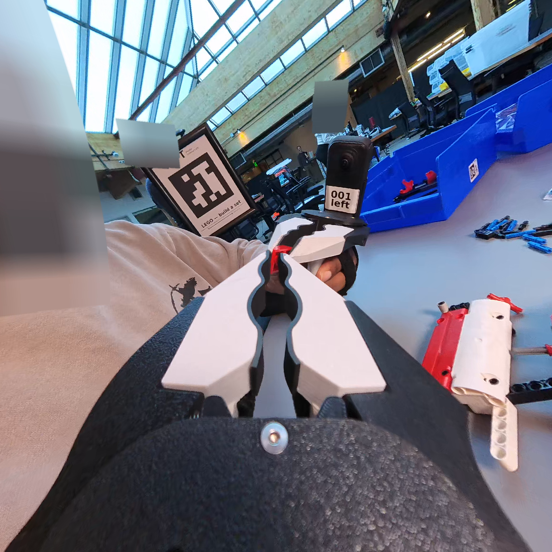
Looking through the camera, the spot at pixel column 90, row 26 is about 144.5 inches away.
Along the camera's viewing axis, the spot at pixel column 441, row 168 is 13.5 inches out.
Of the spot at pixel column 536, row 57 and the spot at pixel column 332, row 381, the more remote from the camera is the spot at pixel column 536, row 57.
